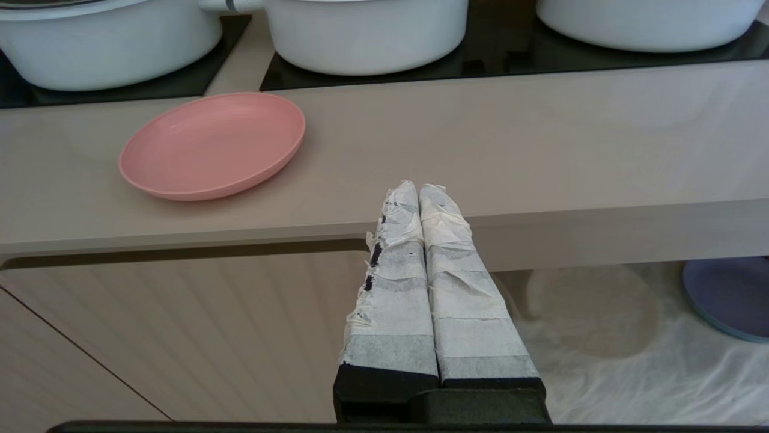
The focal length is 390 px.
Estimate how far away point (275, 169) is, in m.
0.395
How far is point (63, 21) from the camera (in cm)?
49.8
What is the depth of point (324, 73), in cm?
56.6
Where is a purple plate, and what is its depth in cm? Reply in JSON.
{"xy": [729, 294], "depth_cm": 72.3}
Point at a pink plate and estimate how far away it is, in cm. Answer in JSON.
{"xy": [212, 145], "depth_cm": 45.9}
